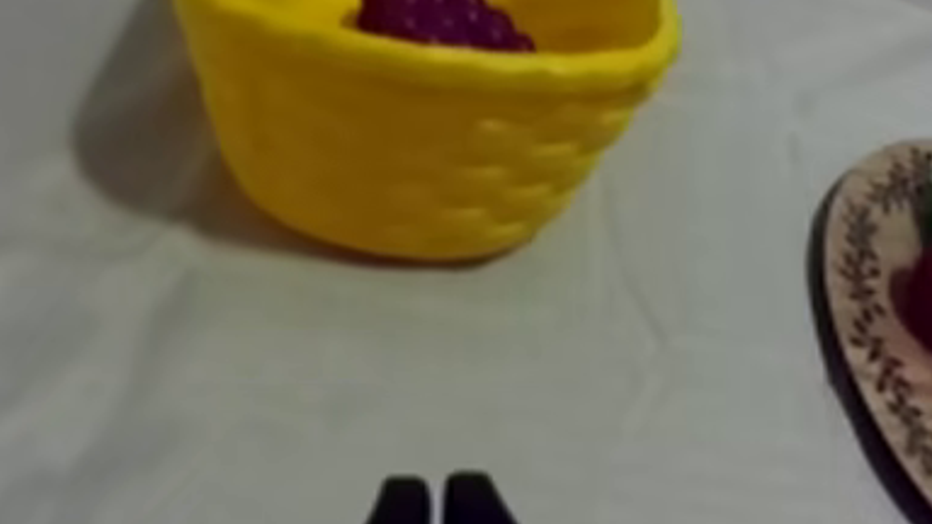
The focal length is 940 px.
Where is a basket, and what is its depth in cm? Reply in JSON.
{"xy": [411, 149], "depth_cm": 32.5}
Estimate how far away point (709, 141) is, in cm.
46.1
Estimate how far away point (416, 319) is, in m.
0.362
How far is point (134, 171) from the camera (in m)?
0.394
